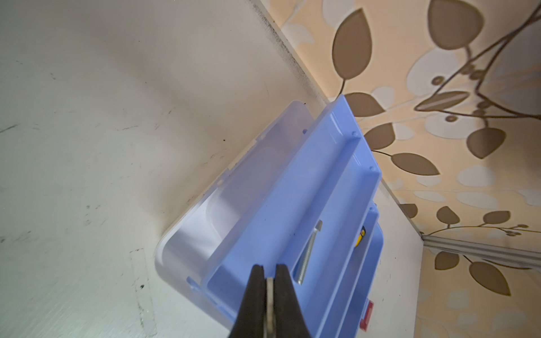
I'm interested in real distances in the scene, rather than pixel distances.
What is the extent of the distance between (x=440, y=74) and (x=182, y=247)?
47.3 centimetres

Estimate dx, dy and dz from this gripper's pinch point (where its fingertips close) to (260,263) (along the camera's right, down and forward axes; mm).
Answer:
(-7, 26, 70)

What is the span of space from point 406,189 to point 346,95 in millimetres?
360

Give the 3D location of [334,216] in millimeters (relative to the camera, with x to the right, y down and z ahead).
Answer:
(76, 53, 223)

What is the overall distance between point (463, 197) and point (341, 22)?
1.741 ft

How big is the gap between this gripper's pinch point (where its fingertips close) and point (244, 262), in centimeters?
6.8

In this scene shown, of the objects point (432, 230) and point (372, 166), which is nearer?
point (372, 166)

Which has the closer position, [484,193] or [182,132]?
[182,132]

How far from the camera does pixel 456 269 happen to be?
2.142ft

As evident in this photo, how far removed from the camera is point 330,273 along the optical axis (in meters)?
0.198

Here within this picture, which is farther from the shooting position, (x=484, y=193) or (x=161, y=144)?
(x=484, y=193)

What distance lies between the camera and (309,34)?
362mm

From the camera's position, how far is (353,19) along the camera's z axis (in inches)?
12.49

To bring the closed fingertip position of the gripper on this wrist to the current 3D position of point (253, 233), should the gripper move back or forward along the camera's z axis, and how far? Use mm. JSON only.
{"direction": "forward", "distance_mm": 68}

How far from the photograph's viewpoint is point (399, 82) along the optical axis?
361mm

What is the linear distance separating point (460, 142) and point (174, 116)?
1.781ft

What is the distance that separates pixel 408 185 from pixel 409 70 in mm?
347

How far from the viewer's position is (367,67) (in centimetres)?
36.5

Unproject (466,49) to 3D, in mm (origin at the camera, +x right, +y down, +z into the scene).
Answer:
(295, -167, 282)

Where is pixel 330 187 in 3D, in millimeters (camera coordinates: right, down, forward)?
(67, 20, 210)

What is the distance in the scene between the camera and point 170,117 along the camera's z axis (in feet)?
0.762

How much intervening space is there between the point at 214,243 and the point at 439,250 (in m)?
0.871

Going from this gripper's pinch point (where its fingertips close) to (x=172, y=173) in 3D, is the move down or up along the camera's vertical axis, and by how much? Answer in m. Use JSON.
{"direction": "up", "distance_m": 0.046}

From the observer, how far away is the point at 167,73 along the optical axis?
23.4cm

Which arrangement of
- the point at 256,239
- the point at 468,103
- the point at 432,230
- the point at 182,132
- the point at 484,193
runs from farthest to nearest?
the point at 432,230 > the point at 484,193 > the point at 468,103 > the point at 182,132 > the point at 256,239

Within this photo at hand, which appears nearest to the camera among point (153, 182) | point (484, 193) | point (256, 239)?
point (256, 239)

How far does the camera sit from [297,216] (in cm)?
19.2
